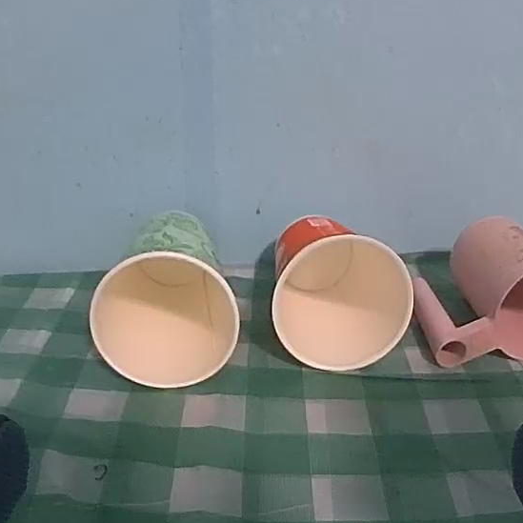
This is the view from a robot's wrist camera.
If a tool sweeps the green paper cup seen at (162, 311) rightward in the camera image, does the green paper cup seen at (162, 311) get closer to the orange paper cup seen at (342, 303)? yes
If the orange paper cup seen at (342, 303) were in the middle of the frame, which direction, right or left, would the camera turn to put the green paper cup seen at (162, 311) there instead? left
